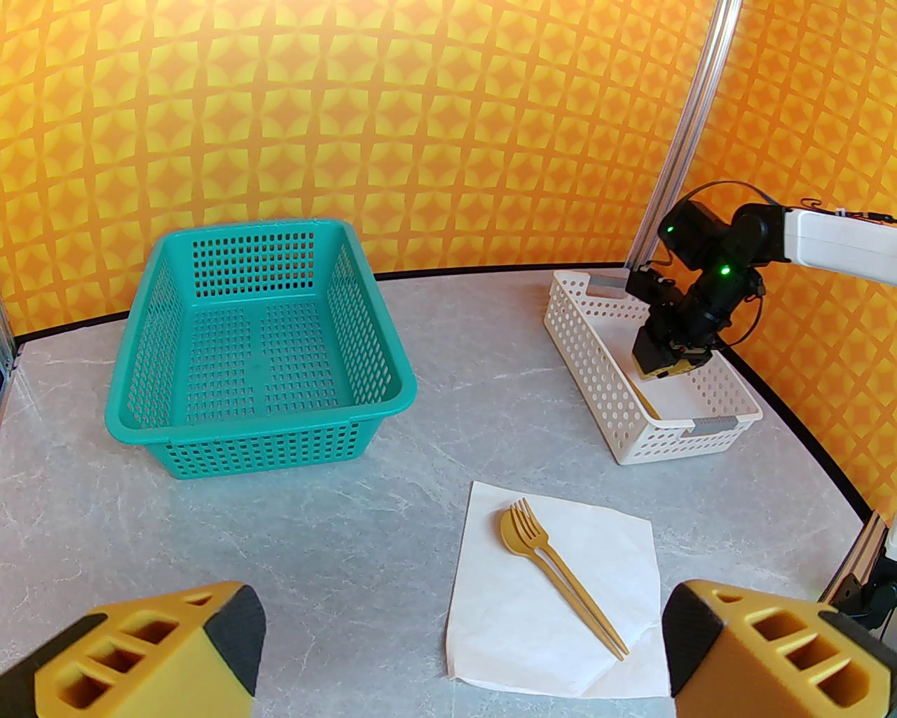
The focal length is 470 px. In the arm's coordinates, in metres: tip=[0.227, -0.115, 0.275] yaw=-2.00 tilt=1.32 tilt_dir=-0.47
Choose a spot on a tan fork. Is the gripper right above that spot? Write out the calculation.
Tan fork: at (532, 533)
Where the gripper would land: (367, 714)
Offset right in the picture ≈ 0.141 m
Offset up in the picture ≈ 0.168 m
Picture right, in the arm's axes = (cos(yaw), sin(yaw)) = (cos(-2.00), sin(-2.00)) = (-0.416, -0.909)
Picture up, in the arm's axes = (-sin(yaw), cos(yaw)) = (0.909, -0.416)
Move = offset right · picture right + offset up · picture up = 0.141 · (-0.416, -0.909) + 0.168 · (0.909, -0.416) = (0.094, -0.198) m
Goal = tip + move = (0.227, -0.115) + (0.094, -0.198) = (0.321, -0.313) m
Distance to move = √(0.094² + (-0.198)²) = 0.219 m
Lined up (within 0.02 m)? 0.219 ≥ 0.02, so no
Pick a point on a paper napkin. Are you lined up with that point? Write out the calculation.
Paper napkin: at (553, 596)
Where the gripper would land: (367, 714)
Offset right in the picture ≈ 0.156 m
Offset up in the picture ≈ 0.107 m
Picture right, in the arm's axes = (cos(yaw), sin(yaw)) = (cos(-2.00), sin(-2.00)) = (-0.416, -0.909)
Picture up, in the arm's axes = (-sin(yaw), cos(yaw)) = (0.909, -0.416)
Move = offset right · picture right + offset up · picture up = 0.156 · (-0.416, -0.909) + 0.107 · (0.909, -0.416) = (0.032, -0.186) m
Goal = tip + move = (0.227, -0.115) + (0.032, -0.186) = (0.259, -0.301) m
Distance to move = √(0.032² + (-0.186)²) = 0.189 m
Lined up (within 0.02 m)? 0.189 ≥ 0.02, so no
